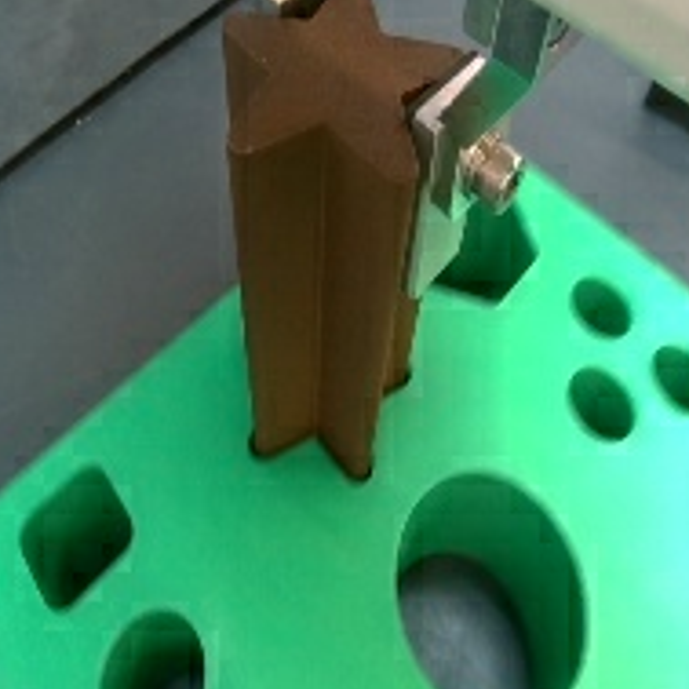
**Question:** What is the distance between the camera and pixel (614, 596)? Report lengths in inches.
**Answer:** 6.0

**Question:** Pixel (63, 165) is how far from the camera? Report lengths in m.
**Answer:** 0.301

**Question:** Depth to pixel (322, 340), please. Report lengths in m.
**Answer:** 0.145

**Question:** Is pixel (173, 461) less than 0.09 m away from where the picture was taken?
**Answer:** No

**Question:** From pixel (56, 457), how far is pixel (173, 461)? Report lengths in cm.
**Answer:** 3.6

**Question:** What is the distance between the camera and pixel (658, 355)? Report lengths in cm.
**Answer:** 19.3

